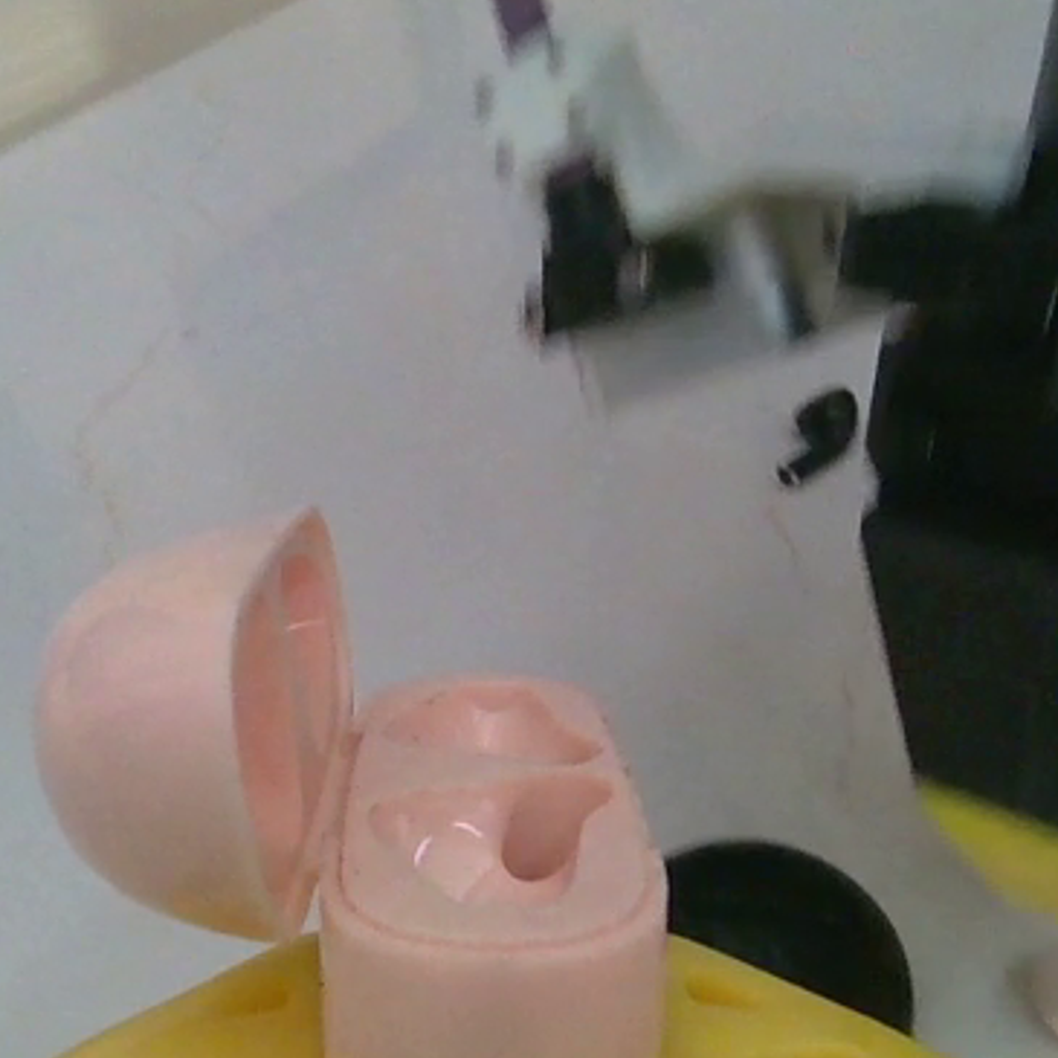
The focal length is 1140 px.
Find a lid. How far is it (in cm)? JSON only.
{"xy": [195, 697], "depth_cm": 6.3}
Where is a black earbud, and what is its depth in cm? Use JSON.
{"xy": [833, 415], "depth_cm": 29.0}
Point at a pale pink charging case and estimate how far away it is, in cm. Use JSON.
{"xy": [459, 818], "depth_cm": 7.4}
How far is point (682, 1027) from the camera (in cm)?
7.2
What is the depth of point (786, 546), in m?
0.268
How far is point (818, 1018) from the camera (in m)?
0.072
